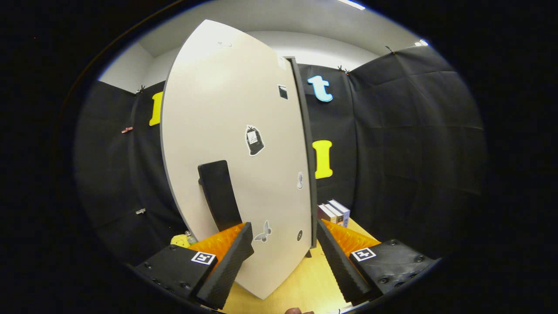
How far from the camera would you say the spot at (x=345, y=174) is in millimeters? I'd estimate 946 mm.
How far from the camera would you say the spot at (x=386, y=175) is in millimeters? I'd estimate 753 mm.
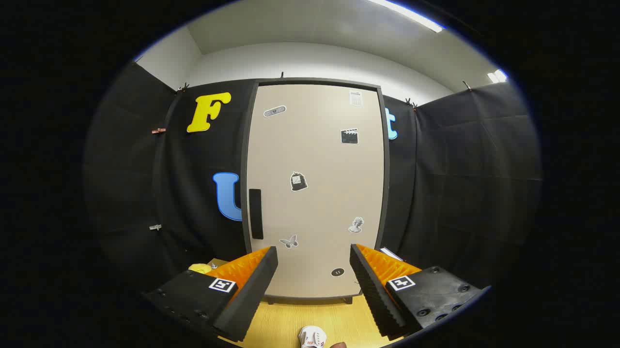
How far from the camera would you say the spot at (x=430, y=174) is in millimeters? I'd estimate 806 mm.
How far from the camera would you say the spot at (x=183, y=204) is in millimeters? I'd estimate 693 mm.
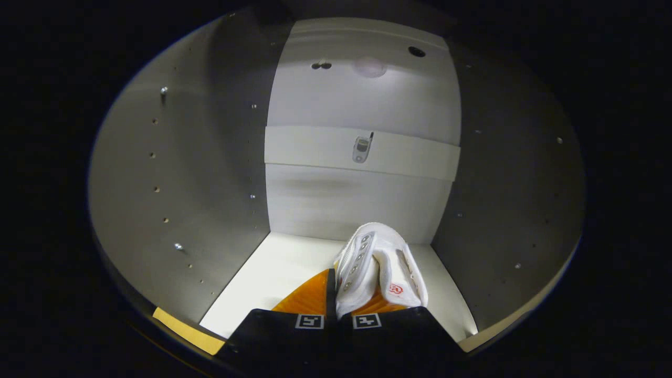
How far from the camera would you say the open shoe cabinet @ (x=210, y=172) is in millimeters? I'd estimate 143 mm.
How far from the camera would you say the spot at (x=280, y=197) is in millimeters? I'd estimate 290 mm.
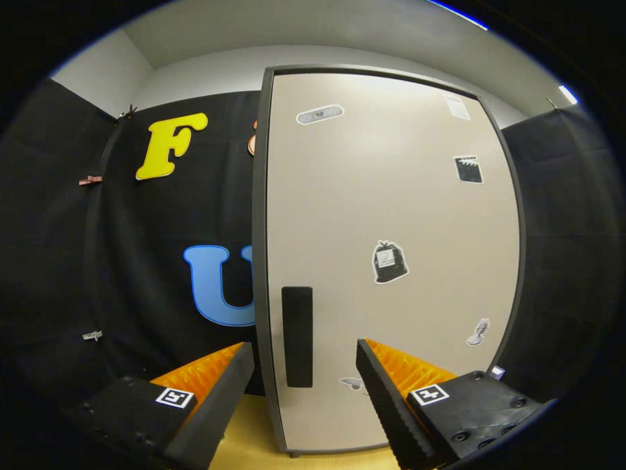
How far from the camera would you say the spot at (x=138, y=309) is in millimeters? I'd estimate 571 mm.
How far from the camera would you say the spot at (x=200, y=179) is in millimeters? I'd estimate 672 mm.
